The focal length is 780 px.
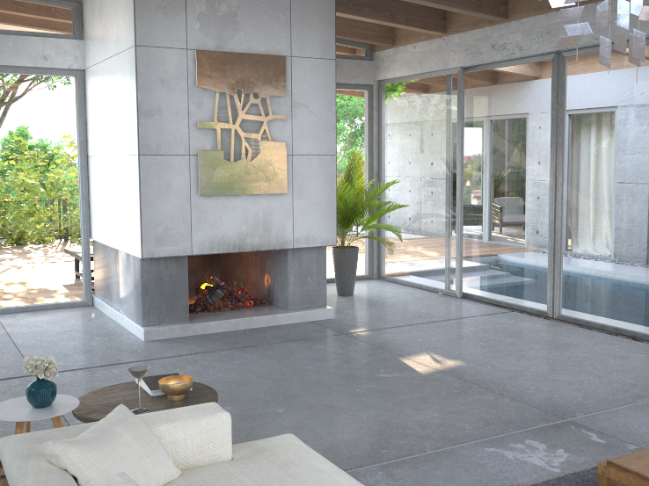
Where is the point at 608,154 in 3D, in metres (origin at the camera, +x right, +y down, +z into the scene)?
(2.71, -0.84, 7.32)

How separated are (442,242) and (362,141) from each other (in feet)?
6.58

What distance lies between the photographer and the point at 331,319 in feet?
26.8

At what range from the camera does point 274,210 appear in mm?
7775

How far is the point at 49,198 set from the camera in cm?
881

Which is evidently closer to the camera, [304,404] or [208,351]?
[304,404]

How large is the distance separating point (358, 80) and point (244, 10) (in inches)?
129

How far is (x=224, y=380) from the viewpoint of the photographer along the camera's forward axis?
593 centimetres

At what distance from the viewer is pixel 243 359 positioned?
258 inches

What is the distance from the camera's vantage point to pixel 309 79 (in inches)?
308

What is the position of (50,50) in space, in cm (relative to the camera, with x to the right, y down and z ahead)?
(-299, -211, 862)

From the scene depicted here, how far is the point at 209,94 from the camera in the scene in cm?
735

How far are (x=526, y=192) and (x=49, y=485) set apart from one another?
21.4 feet

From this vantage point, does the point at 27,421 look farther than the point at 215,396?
No

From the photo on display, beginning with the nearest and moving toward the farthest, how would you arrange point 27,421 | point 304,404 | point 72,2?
point 27,421 → point 304,404 → point 72,2

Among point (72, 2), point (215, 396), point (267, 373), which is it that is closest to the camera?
point (215, 396)

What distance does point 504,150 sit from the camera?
861 cm

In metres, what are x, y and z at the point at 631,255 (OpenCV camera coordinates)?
(2.86, 0.11, 7.16)

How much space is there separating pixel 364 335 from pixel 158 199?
2.30 m

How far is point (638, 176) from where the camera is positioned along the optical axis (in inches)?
277

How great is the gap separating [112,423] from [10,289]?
6.04m

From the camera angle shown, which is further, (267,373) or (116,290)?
(116,290)

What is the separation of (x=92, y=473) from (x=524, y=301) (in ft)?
20.7
